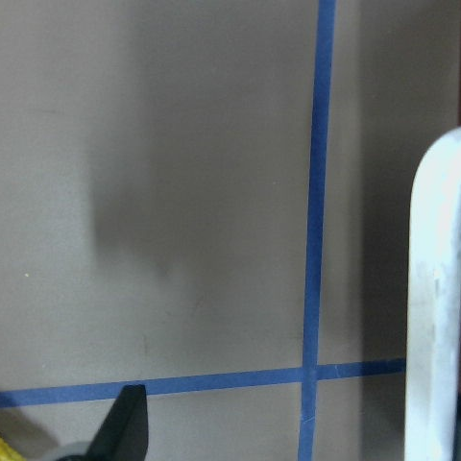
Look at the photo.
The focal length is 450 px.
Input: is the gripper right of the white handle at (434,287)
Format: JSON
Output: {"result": false}
